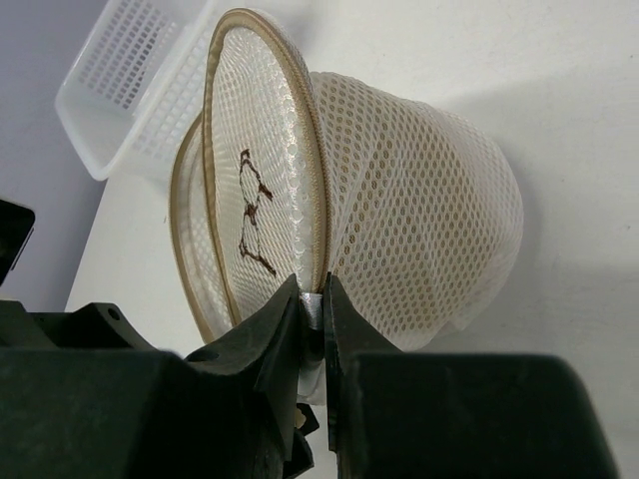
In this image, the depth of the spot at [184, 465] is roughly 42 mm.
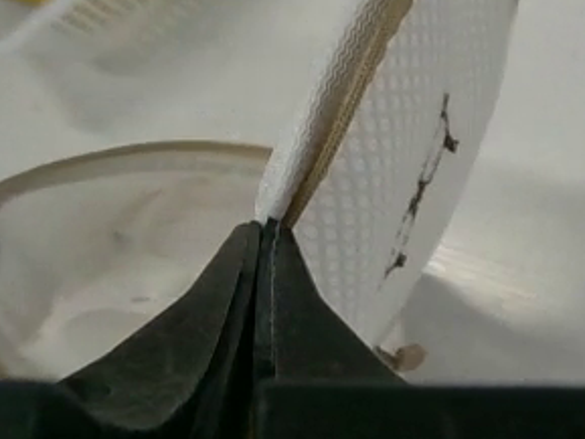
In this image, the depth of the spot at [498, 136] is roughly 471 mm.
